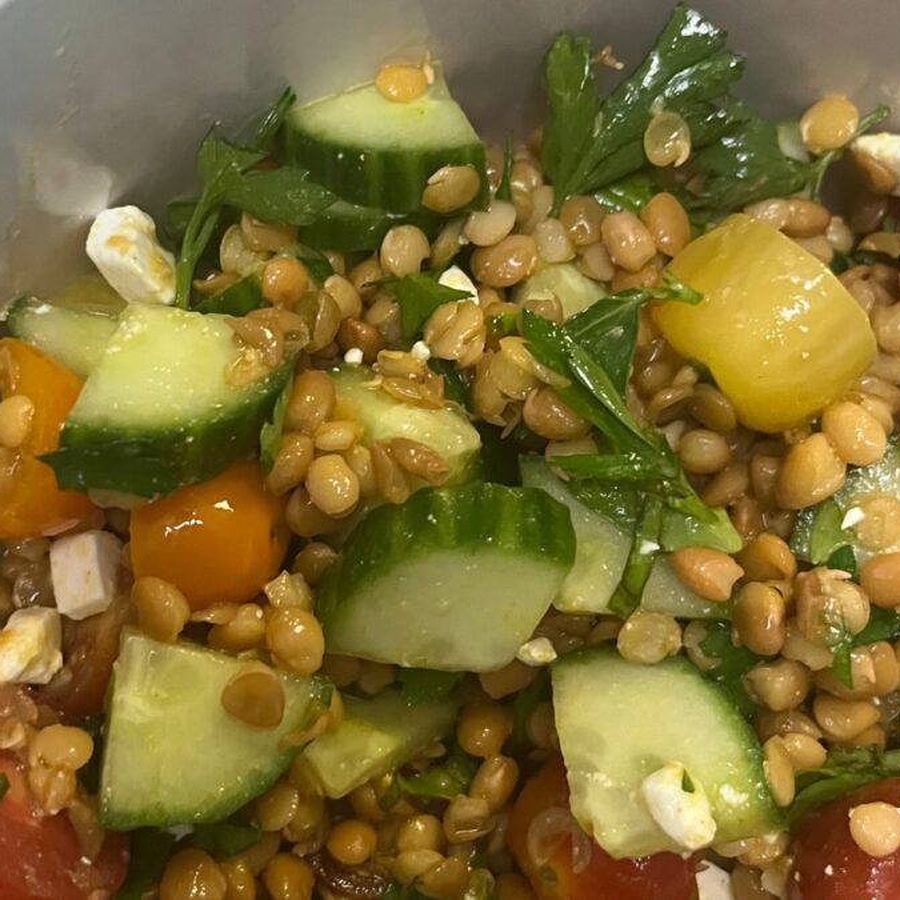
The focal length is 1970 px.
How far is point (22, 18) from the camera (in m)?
0.19
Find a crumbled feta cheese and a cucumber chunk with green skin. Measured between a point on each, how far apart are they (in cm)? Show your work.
Crumbled feta cheese: at (131, 255), depth: about 21.2 cm
Cucumber chunk with green skin: at (447, 578), depth: about 20.1 cm
Offset across the image: about 4.7 cm
Depth offset = 21.2 - 20.1 = 1.1 cm
Straight-line distance = sqrt(offset across the image^2 + depth offset^2) = sqrt(4.7^2 + 1.1^2) = 4.8 cm
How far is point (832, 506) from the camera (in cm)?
21.4
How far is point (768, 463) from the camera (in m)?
0.21
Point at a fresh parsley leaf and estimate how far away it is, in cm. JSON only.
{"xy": [863, 772], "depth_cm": 21.5}
